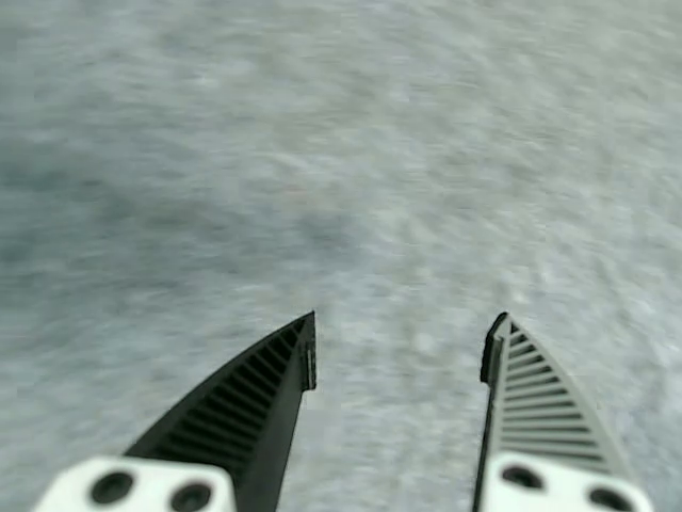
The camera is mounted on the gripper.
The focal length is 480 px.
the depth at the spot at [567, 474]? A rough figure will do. about 3 inches
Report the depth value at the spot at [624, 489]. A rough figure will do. about 3 inches
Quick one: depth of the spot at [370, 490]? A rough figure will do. about 7 inches
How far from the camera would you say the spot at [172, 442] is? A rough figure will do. about 3 inches
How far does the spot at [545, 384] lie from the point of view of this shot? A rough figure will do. about 4 inches
